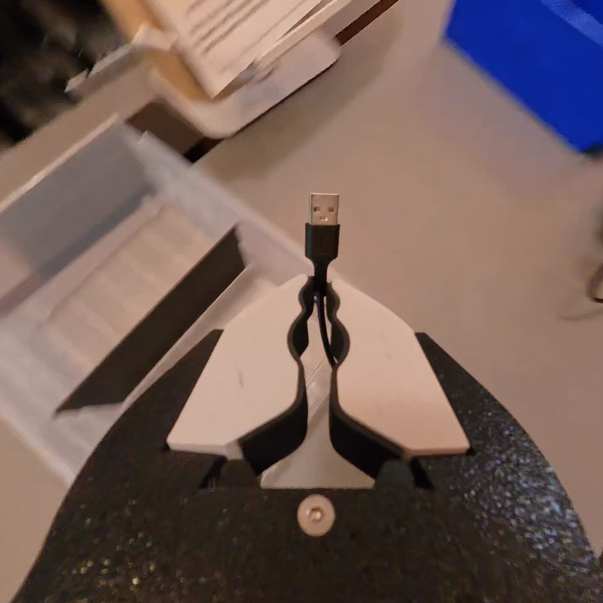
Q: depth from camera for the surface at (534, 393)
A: Maybe 0.296 metres.
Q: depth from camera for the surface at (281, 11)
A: Maybe 0.290 metres.
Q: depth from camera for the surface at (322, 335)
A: Maybe 0.174 metres.
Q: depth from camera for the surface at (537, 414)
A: Maybe 0.290 metres.
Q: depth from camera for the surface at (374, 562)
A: Maybe 0.043 metres.
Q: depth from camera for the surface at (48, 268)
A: Maybe 0.346 metres.
